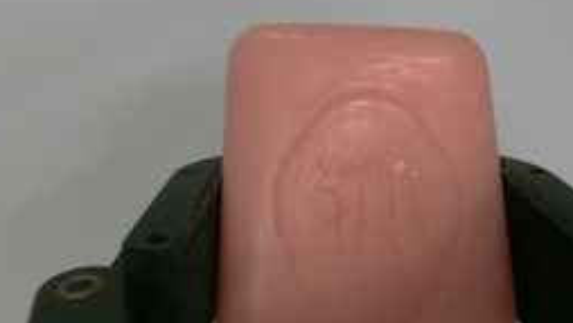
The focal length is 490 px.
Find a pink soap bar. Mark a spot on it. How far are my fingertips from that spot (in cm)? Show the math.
Where the fingertips would meet: pixel (346, 197), depth ≈ 11.4 cm
Pink soap bar: pixel (368, 321), depth ≈ 7.8 cm
Forward = object depth - fingertip depth = 7.8 - 11.4 = -3.6 cm
Right of the fingertips ≈ 0.1 cm
Down from the fingertips ≈ 1.7 cm
Distance = √(forward² + right² + down²) = √((-3.6)² + 0.1² + 1.7²) = 4.0 cm
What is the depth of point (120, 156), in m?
0.153
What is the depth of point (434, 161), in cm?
8.5
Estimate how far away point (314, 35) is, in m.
0.089
